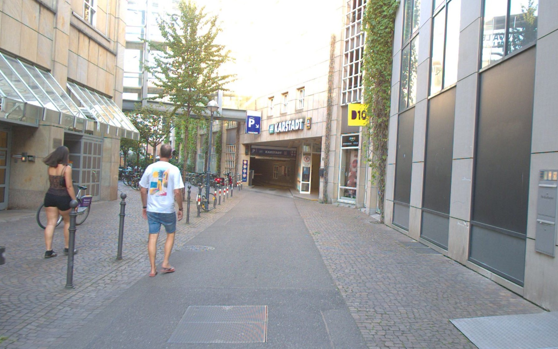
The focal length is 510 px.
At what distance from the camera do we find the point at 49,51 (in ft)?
47.0

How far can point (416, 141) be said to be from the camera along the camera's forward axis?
1223 centimetres

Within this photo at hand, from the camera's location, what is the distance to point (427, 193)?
11.3 m

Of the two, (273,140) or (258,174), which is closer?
(273,140)

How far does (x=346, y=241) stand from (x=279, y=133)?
21197 millimetres

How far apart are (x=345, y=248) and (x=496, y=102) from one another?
13.3ft

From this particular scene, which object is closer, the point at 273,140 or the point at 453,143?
the point at 453,143

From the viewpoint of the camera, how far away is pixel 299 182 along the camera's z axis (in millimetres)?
35804

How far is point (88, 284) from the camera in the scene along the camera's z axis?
6761mm

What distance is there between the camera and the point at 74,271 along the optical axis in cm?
640

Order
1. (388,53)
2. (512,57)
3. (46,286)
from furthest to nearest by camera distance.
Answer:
(388,53)
(512,57)
(46,286)

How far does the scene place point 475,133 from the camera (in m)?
8.43

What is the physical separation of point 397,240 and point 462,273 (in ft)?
12.6

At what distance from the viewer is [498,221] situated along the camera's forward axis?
7431 mm

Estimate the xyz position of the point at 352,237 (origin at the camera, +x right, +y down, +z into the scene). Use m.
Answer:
(1.72, 1.40, 11.77)

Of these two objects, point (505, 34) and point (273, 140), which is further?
point (273, 140)

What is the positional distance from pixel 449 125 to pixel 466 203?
1.90 m

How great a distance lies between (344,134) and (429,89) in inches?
524

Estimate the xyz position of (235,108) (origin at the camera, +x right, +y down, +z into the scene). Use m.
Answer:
(-3.07, -4.46, 36.14)

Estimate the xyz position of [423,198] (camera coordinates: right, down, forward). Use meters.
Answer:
(3.25, 0.51, 11.38)

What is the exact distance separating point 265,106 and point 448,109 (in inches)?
989

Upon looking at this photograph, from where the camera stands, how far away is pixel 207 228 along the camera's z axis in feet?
45.7

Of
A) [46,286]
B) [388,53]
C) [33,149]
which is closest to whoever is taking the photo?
[46,286]
